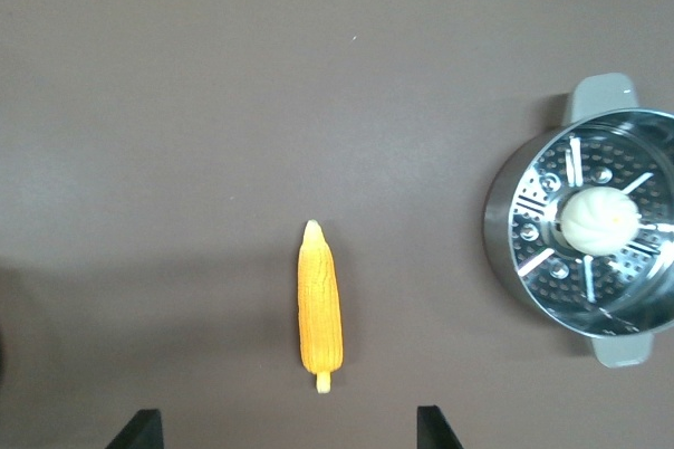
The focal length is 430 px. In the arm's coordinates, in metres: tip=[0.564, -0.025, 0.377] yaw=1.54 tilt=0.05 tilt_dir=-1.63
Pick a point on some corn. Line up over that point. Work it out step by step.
Corn: pixel (318, 296)
Going straight down, the gripper lands at: (321, 275)
Error right in the image ≈ -0.004 m
Error up in the image ≈ -0.023 m
Image right, in the arm's axes = (cos(yaw), sin(yaw)) = (cos(1.54), sin(1.54)) = (0.031, 1.000)
Image up, in the arm's axes = (-sin(yaw), cos(yaw)) = (-1.000, 0.031)
Move = error right × image right + error up × image up = -0.004 × (0.031, 1.000) + (-0.023) × (-1.000, 0.031) = (0.023, -0.005) m
Goal = tip + move = (0.564, -0.025) + (0.023, -0.005) = (0.587, -0.030) m
Distance to move = √(0.023² + (-0.005)²) = 0.024 m
Already lined up (within 0.02 m)? 0.024 ≥ 0.02, so no
